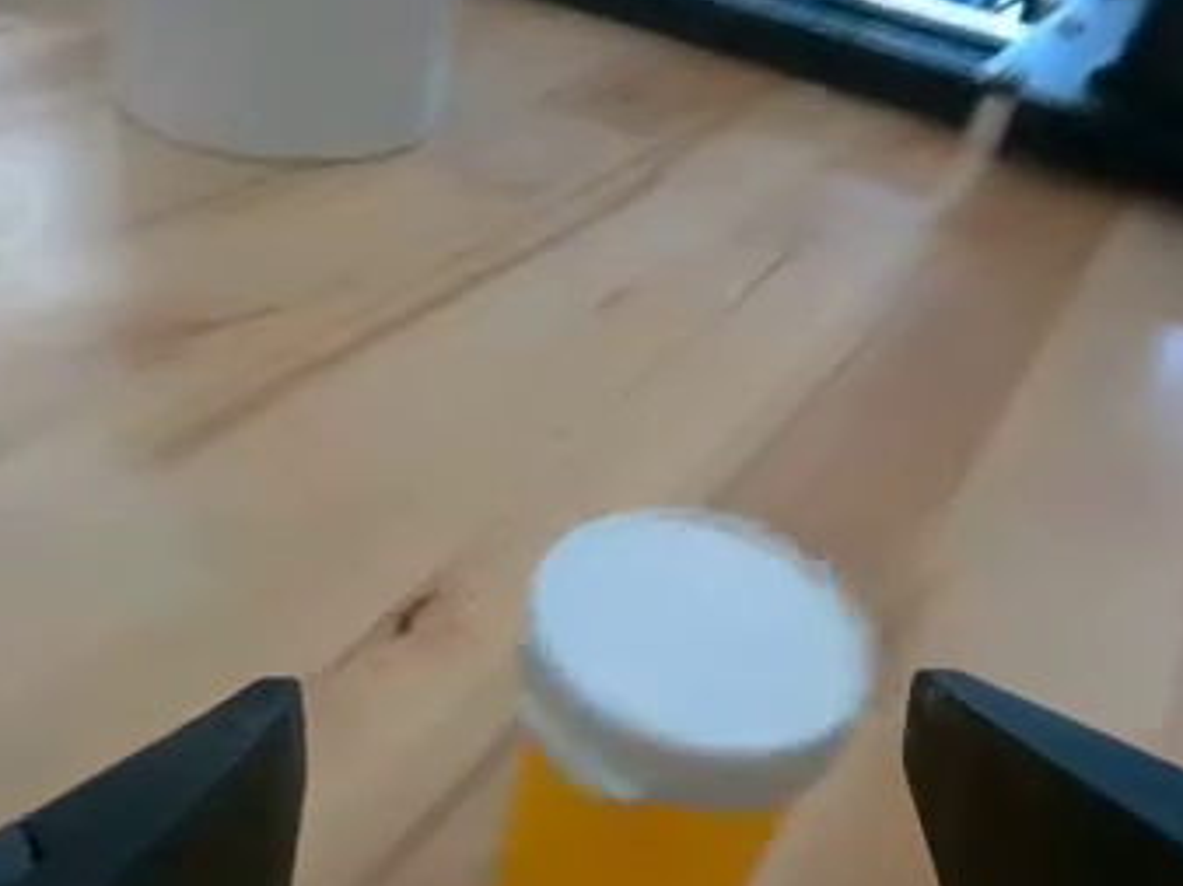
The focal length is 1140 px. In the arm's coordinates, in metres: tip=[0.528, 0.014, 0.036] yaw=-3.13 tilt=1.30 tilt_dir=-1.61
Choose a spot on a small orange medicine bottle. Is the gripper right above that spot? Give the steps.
Small orange medicine bottle: pixel (694, 653)
Going straight down, the gripper lands at: (606, 727)
Error right in the picture ≈ -0.001 m
Error up in the picture ≈ -0.017 m, ignoring height (the point only appears above the landing spot because of the viewpoint)
Picture right, in the arm's axes = (cos(yaw), sin(yaw)) = (cos(-3.13), sin(-3.13)) = (-1.000, -0.012)
Picture up, in the arm's axes = (-sin(yaw), cos(yaw)) = (0.012, -1.000)
Move = error right * picture right + error up * picture up = -0.001 * (-1.000, -0.012) + (-0.017) * (0.012, -1.000) = (0.001, 0.017) m
Target = tip + move = (0.528, 0.014) + (0.001, 0.017) = (0.529, 0.031) m
Distance to move = sqrt(0.001^2 + 0.017^2) = 0.017 m
Lined up (within 0.02 m)? 0.017 < 0.02, so yes
